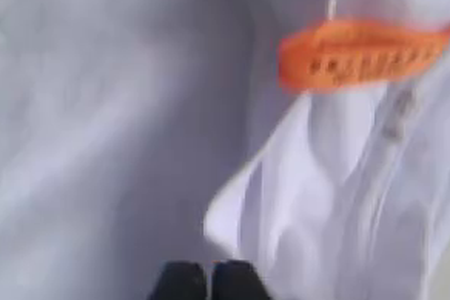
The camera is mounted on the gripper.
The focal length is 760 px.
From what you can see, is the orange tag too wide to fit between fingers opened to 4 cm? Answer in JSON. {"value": false}
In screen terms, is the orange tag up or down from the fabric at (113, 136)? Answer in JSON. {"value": "up"}
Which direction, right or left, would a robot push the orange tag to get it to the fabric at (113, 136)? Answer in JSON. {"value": "left"}
